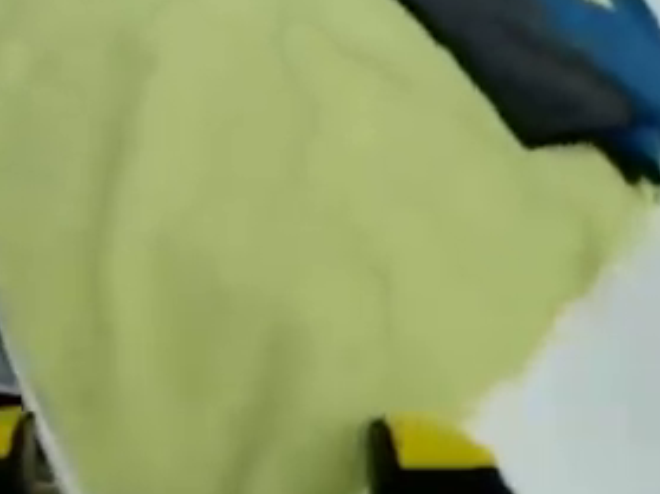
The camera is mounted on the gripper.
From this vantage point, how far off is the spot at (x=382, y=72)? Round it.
20 centimetres

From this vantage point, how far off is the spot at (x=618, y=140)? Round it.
20 centimetres

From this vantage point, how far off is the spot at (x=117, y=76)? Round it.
17 centimetres

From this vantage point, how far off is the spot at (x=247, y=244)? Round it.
15 centimetres

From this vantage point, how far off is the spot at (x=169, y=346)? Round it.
13 centimetres

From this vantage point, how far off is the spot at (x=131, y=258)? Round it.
14 centimetres

